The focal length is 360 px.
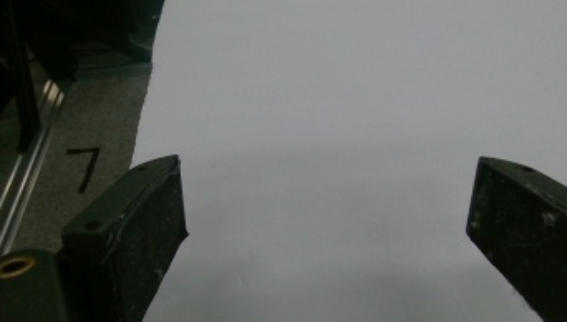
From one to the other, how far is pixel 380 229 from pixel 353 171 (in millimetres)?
32

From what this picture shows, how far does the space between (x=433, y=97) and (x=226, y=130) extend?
0.383ft

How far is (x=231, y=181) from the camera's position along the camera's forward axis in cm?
17.4

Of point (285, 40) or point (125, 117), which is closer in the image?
point (285, 40)

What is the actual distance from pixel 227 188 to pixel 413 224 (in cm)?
8.6

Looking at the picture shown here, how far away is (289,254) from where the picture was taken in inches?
5.86

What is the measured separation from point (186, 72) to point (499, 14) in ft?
0.706

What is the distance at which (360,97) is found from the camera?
8.06 inches

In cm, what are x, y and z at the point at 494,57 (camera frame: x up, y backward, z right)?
(6.3, -21.8, 12.9)

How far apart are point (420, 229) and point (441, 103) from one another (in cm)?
8.2

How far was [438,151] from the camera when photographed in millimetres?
176

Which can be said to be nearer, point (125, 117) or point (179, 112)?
point (179, 112)

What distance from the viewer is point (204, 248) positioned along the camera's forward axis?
0.504ft

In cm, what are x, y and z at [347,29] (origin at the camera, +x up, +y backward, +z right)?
(9.0, -24.6, 4.4)

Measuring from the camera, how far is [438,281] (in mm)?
137

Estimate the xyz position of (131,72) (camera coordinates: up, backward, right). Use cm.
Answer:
(27.8, -114.3, -47.6)

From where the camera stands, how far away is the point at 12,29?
83.4 centimetres

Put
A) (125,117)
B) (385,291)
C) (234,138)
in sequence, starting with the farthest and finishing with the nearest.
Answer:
(125,117)
(234,138)
(385,291)

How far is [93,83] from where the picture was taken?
113.0 centimetres

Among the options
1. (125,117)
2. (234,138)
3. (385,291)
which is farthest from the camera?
(125,117)

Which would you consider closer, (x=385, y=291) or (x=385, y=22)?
(x=385, y=291)

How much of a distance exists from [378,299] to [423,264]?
0.077ft

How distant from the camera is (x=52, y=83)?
1139 mm
